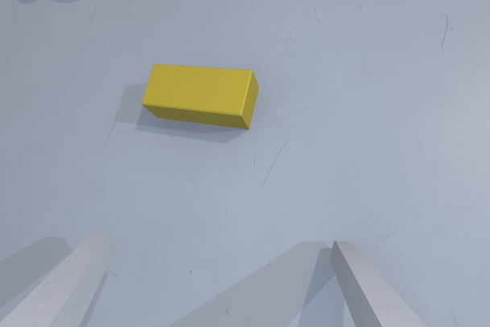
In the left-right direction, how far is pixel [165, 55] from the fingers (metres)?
Should be 0.04 metres to the left.

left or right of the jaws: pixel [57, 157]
left

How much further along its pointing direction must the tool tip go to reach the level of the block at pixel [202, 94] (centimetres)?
Close to 5 centimetres.

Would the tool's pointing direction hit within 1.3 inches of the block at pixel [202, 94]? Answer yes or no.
No

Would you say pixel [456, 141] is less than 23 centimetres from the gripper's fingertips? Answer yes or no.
Yes

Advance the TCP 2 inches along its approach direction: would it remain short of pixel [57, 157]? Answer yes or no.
Yes

